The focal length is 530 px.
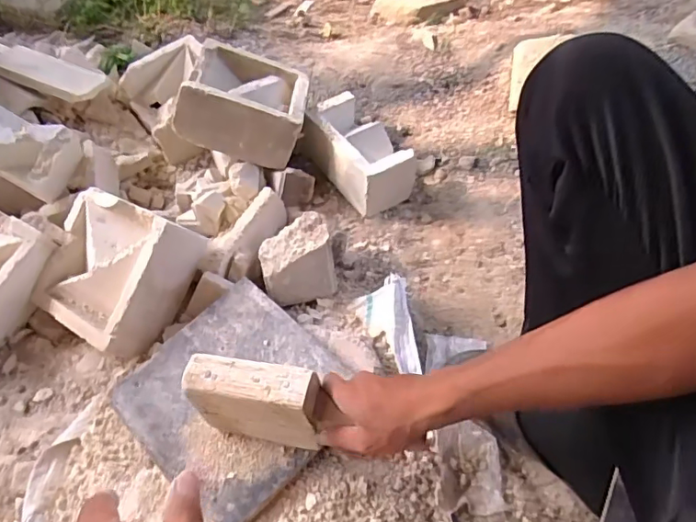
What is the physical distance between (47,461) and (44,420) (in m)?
0.07

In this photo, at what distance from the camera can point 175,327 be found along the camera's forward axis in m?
0.77

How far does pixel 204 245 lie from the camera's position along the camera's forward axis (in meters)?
0.79

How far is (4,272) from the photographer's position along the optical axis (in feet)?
2.39

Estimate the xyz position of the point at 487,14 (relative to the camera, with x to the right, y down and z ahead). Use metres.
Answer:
(0.399, -0.711, 1.576)

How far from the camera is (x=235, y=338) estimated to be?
70.1cm

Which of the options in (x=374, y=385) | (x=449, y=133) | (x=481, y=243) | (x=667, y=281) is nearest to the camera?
(x=667, y=281)

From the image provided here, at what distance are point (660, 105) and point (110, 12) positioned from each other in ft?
4.17

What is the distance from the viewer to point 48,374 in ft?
2.45

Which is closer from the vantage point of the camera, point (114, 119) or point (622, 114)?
point (622, 114)

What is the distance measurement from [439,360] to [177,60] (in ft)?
2.56

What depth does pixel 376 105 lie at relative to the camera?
1070 millimetres

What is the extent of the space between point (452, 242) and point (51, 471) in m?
0.66

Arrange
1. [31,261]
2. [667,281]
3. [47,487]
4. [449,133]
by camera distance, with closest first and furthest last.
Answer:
[667,281], [47,487], [31,261], [449,133]

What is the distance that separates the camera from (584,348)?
406mm

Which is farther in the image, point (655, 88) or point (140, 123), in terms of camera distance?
point (140, 123)

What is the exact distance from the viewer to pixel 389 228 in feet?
2.97

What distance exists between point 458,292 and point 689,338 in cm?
45.9

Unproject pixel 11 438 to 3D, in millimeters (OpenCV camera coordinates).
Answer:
(-460, 244, 694)

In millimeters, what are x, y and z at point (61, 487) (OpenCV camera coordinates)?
(-353, 280, 630)

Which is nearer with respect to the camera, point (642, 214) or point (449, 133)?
point (642, 214)

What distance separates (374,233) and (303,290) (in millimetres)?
179

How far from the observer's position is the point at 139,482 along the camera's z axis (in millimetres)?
603
